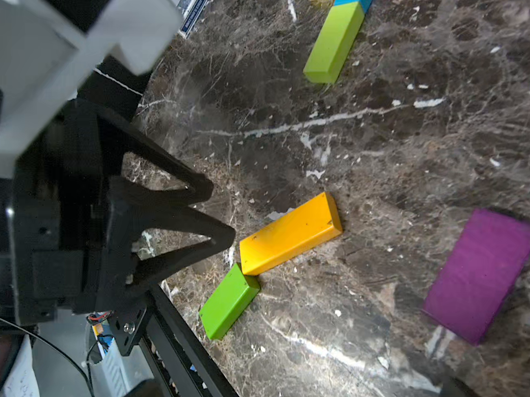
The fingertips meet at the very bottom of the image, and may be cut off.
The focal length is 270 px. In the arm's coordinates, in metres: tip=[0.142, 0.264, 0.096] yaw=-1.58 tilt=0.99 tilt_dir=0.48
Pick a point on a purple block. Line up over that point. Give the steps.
Purple block: at (474, 282)
Going straight down, the gripper lands at: (384, 374)
Gap right in the picture ~ 0.055 m
Gap up in the picture ~ 0.042 m
Picture right, in the arm's axes = (cos(yaw), sin(yaw)) = (cos(-1.58), sin(-1.58)) = (-0.009, -1.000)
Picture up, in the arm's axes = (-sin(yaw), cos(yaw)) = (1.000, -0.009)
Move = gap right * picture right + gap up * picture up = 0.055 * (-0.009, -1.000) + 0.042 * (1.000, -0.009) = (0.042, -0.055) m
New position = tip + move = (0.142, 0.264) + (0.042, -0.055) = (0.184, 0.209) m
Distance to move = sqrt(0.042**2 + (-0.055)**2) = 0.069 m
Lined up already (within 0.02 m)? 0.069 >= 0.02, so no
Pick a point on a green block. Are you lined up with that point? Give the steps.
Green block: at (346, 15)
Going straight down, the gripper lands at: (384, 374)
Gap right in the picture ~ 0.005 m (as if seen from straight overhead; perspective puts the point's pixel left of the landing spot)
Gap up in the picture ~ 0.259 m
Picture right, in the arm's axes = (cos(yaw), sin(yaw)) = (cos(-1.58), sin(-1.58)) = (-0.009, -1.000)
Picture up, in the arm's axes = (-sin(yaw), cos(yaw)) = (1.000, -0.009)
Move = gap right * picture right + gap up * picture up = 0.005 * (-0.009, -1.000) + 0.259 * (1.000, -0.009) = (0.259, -0.007) m
New position = tip + move = (0.142, 0.264) + (0.259, -0.007) = (0.401, 0.257) m
Distance to move = sqrt(0.259**2 + (-0.007)**2) = 0.259 m
Lined up (within 0.02 m)? 0.259 >= 0.02, so no
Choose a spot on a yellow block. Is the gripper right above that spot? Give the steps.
Yellow block: at (305, 227)
Going straight down, the gripper lands at: (384, 374)
Gap right in the picture ~ -0.043 m
Gap up in the picture ~ 0.091 m
Picture right, in the arm's axes = (cos(yaw), sin(yaw)) = (cos(-1.58), sin(-1.58)) = (-0.009, -1.000)
Picture up, in the arm's axes = (-sin(yaw), cos(yaw)) = (1.000, -0.009)
Move = gap right * picture right + gap up * picture up = -0.043 * (-0.009, -1.000) + 0.091 * (1.000, -0.009) = (0.091, 0.042) m
New position = tip + move = (0.142, 0.264) + (0.091, 0.042) = (0.233, 0.306) m
Distance to move = sqrt(0.091**2 + 0.042**2) = 0.100 m
Lined up (within 0.02 m)? 0.100 >= 0.02, so no
